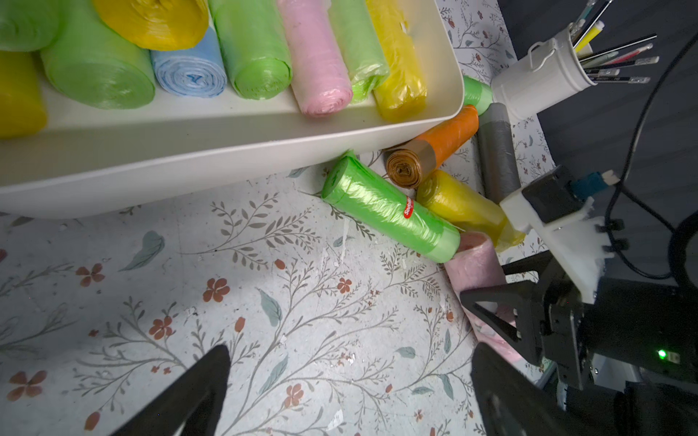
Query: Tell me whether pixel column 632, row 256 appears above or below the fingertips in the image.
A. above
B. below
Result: A
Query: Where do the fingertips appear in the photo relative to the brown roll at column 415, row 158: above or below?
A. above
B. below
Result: B
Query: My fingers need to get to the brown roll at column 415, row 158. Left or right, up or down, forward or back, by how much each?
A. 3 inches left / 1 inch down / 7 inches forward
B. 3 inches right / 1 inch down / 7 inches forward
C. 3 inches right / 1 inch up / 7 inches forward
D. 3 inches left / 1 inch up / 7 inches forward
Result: C
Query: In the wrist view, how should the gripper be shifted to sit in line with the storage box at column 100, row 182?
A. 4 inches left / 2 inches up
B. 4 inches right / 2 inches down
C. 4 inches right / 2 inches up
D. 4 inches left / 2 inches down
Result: A
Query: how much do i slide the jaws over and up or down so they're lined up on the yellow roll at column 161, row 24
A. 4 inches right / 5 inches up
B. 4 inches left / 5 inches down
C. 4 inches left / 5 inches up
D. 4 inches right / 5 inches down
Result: C
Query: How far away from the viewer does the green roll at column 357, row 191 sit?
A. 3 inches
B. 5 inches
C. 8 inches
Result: C
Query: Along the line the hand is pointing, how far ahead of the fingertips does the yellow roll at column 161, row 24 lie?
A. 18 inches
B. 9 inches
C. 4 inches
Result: C
